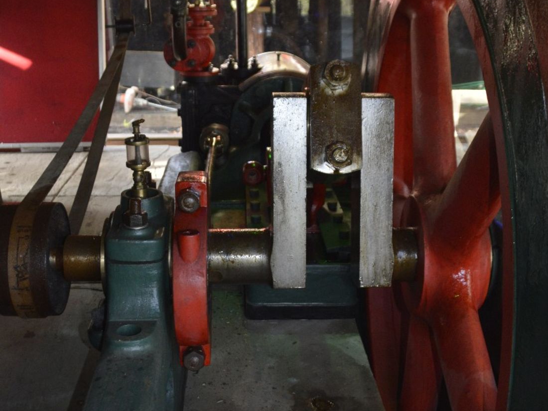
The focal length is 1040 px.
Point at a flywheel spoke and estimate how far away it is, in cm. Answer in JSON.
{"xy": [432, 89], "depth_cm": 255.5}
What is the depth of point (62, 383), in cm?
280.6
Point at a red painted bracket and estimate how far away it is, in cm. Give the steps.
Location: (192, 266)
Edges: (182, 362), (190, 171)
Size in the image = sqrt((190 - 182)**2 + (362 - 171)**2) = 191 px
Actual size ~ 38.5 cm
Distance from the camera = focal length * actual size / size in the image = 1040 * 38.5 / 191 = 209.6 cm
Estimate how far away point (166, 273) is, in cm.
213.7
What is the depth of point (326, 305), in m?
3.024
